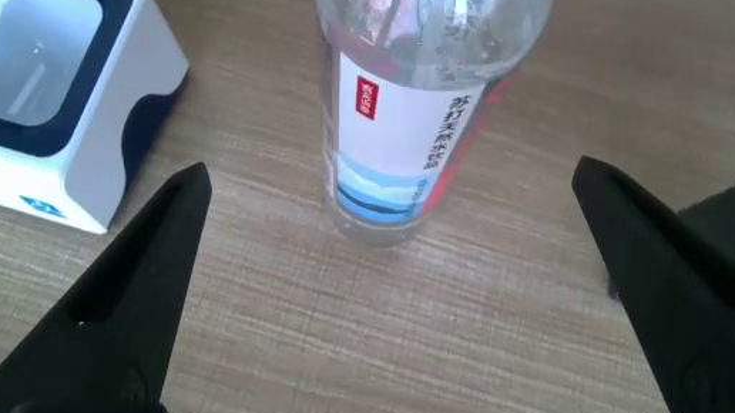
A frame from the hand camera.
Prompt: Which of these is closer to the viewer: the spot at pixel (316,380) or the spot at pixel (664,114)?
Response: The spot at pixel (316,380).

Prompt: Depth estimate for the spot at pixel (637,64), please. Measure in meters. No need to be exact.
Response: 0.29 meters.

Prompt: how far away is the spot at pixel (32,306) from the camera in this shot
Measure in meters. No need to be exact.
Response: Around 0.23 meters.

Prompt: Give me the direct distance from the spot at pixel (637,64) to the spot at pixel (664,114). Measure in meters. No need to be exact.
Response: It comes to 0.04 meters.

